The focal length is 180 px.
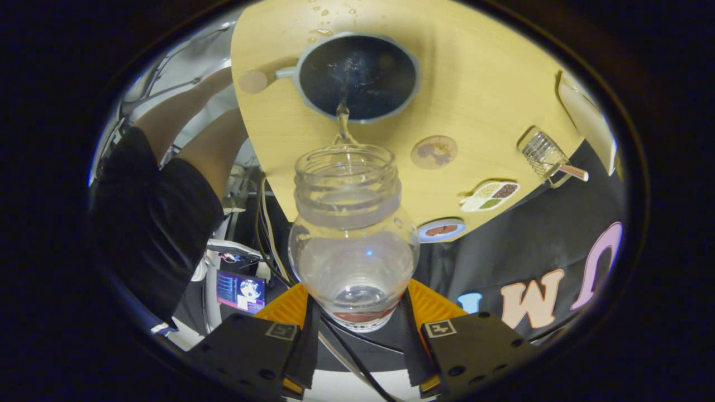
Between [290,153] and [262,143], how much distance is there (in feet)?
0.18

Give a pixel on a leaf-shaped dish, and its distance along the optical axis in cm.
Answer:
(490, 196), 39.1 cm

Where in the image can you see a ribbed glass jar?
(544, 153)

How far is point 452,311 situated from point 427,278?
3.757 feet

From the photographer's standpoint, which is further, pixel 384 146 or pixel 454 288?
pixel 454 288

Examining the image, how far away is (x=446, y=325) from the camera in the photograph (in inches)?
2.52

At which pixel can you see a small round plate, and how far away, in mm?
[441, 229], 596 mm

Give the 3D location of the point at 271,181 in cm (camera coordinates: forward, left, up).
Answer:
(35.5, 19.4, 6.6)

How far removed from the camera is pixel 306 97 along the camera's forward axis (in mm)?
97

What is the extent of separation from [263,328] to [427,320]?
0.09 meters

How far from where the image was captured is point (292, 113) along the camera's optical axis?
0.694ft

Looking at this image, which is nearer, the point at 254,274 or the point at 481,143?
the point at 481,143

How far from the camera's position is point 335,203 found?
68mm

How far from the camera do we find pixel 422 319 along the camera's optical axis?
0.08m

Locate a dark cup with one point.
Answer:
[357, 75]

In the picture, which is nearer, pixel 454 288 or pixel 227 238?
pixel 454 288

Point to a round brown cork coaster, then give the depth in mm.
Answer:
(434, 151), 284 mm

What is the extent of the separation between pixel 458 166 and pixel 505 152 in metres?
0.11

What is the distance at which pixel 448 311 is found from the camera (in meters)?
0.08

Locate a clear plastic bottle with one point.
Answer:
(352, 234)

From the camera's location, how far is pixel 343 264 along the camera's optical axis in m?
0.08

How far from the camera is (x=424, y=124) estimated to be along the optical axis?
23.4 cm

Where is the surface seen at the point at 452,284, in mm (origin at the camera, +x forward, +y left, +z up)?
(880, -522, -508)
